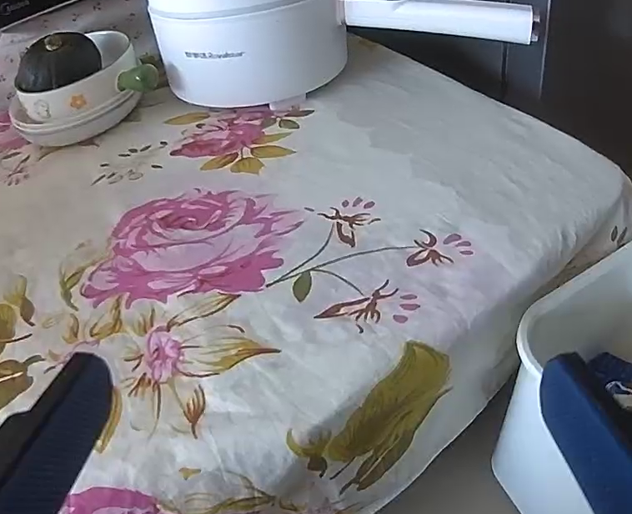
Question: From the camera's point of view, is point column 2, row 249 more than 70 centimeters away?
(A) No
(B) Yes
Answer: A

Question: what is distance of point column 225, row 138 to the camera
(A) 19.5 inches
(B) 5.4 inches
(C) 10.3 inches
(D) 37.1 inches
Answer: A

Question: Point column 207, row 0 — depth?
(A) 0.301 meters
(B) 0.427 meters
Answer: B

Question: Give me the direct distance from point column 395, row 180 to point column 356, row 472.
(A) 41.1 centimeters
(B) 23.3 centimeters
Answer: B

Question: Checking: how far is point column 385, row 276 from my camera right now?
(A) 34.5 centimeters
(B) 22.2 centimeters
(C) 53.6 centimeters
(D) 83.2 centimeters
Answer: A

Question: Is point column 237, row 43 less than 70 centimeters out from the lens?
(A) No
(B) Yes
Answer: B

